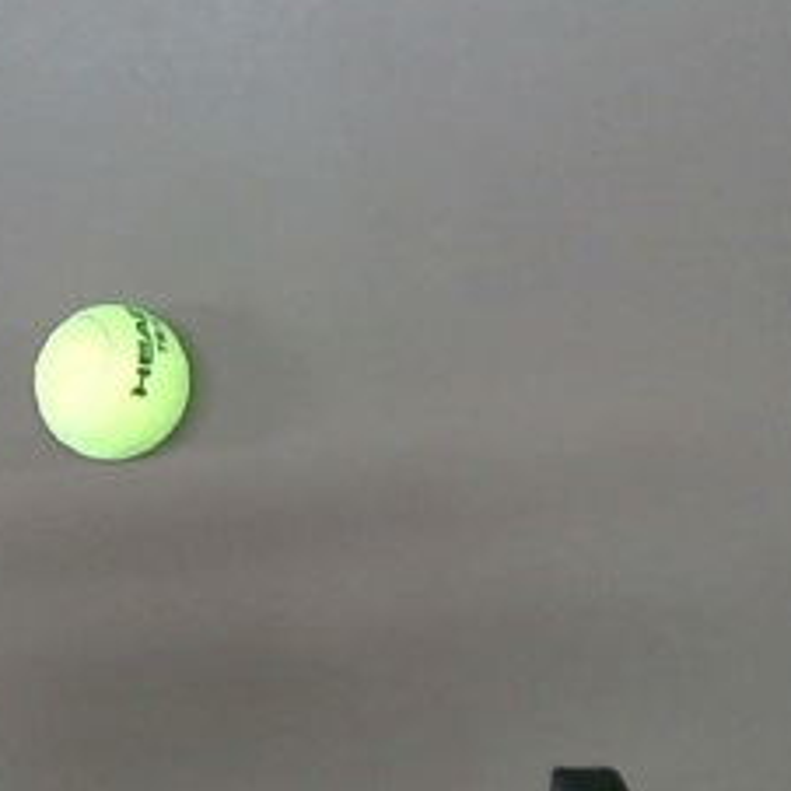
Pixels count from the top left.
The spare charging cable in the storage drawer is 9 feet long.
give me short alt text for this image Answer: Lone HEAD tennis ball on grey
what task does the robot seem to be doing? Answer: It's probably moving in to pick up the tennis ball, though no grasp has happened yet.
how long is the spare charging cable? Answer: The spare charging cable is 9 feet long.
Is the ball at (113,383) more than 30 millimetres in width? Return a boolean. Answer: true
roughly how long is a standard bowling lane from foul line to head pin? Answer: It's 60 feet, or about 18.3 meters, from the foul line to the head pin.
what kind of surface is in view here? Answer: It's a plain, smooth-looking grey surface with some soft shading.
